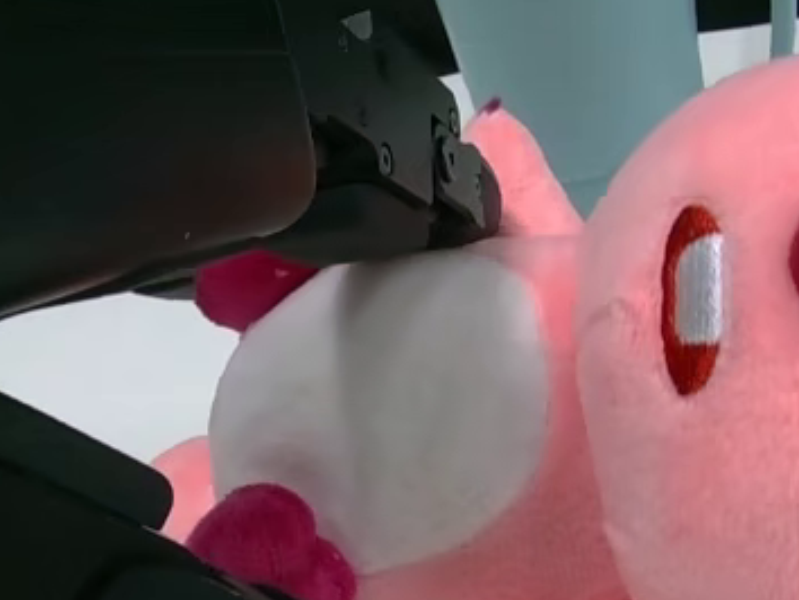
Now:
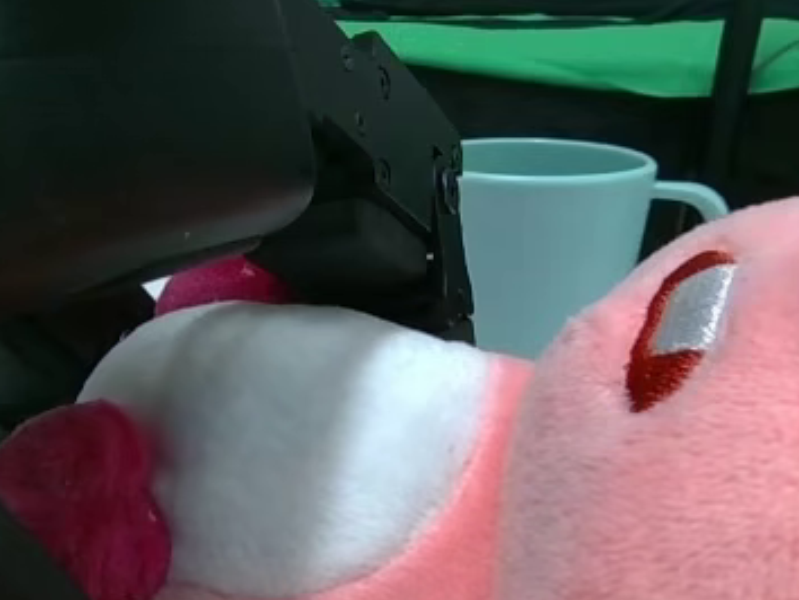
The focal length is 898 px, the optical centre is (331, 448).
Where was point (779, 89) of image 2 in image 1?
out of view
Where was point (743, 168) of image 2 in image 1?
out of view
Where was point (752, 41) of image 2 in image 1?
out of view
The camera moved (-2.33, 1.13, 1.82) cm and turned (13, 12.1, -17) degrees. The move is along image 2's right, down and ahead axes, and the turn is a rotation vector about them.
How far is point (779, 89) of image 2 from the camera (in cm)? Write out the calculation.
Match in image 1: out of view, so can't triangulate
Depth ≈ 63.8 cm
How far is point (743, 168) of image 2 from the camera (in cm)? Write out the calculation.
Match in image 1: out of view, so can't triangulate
Depth ≈ 68.0 cm
